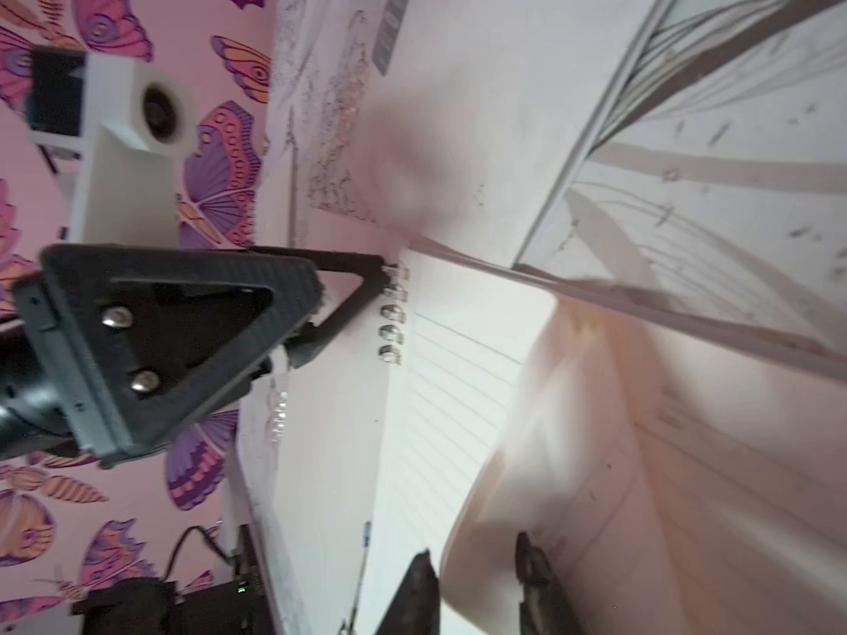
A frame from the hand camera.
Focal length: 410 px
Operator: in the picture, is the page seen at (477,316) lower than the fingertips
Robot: No
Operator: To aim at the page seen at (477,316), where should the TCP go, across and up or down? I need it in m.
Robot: Left by 0.00 metres, then up by 0.03 metres
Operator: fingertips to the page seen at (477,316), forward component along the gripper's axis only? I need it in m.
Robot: 0.08 metres
